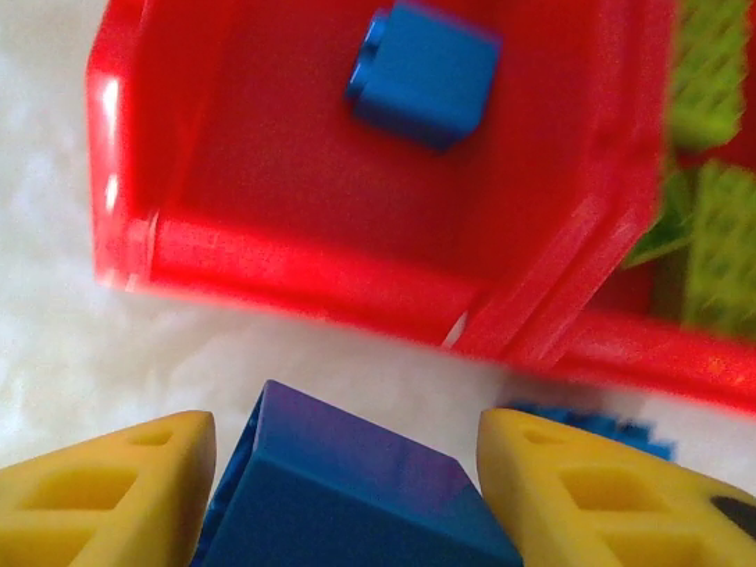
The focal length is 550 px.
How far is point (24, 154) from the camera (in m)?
0.18
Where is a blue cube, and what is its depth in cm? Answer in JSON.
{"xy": [424, 74], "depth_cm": 17.5}
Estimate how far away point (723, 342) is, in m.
0.17
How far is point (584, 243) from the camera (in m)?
0.13
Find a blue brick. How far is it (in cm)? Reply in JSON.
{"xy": [348, 498], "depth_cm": 6.6}
